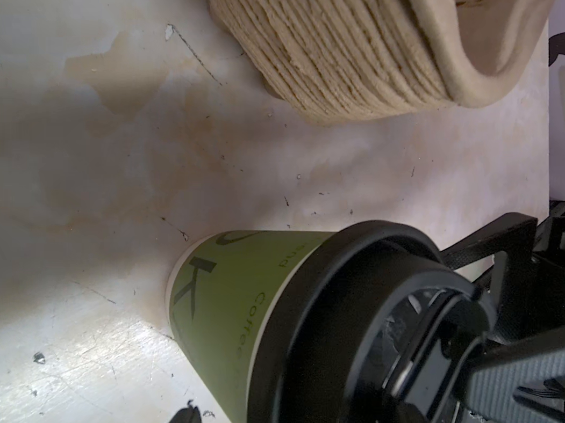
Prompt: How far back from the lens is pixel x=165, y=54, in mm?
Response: 172 millimeters or so.

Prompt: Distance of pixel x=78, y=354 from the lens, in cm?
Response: That's 15.6 centimeters.

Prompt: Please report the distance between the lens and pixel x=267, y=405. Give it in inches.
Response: That's 3.4 inches.

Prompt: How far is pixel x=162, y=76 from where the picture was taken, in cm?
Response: Pixel x=162, y=76 sits about 17.2 centimeters away.

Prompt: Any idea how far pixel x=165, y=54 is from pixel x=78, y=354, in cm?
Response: It's about 13.2 centimeters.

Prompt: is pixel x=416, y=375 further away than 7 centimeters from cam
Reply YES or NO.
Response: YES

